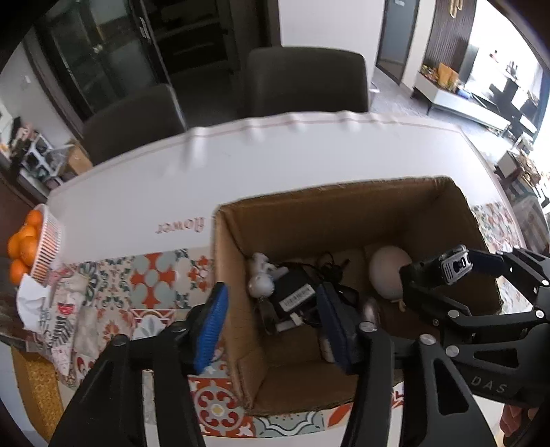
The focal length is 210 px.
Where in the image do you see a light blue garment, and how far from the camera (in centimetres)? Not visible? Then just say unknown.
unknown

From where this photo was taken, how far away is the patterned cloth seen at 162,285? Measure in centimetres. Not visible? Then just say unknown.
28.6

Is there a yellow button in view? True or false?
false

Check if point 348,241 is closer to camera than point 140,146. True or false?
true

